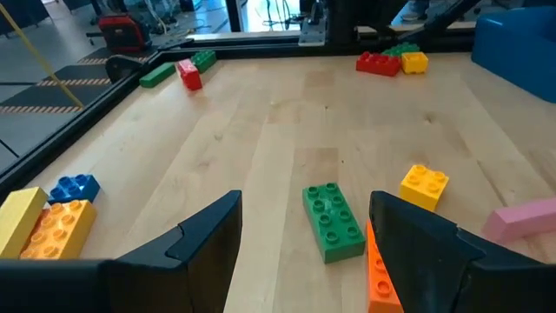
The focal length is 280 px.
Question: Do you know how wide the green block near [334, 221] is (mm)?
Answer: 34 millimeters.

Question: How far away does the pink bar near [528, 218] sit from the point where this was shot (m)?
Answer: 0.203 meters.

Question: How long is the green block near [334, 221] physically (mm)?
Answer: 66 millimeters.

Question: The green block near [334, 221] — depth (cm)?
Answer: 22.1 centimeters.

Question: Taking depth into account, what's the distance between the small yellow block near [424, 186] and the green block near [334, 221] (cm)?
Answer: 8.7 centimeters.

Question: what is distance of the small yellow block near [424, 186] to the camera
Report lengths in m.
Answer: 0.240 meters.

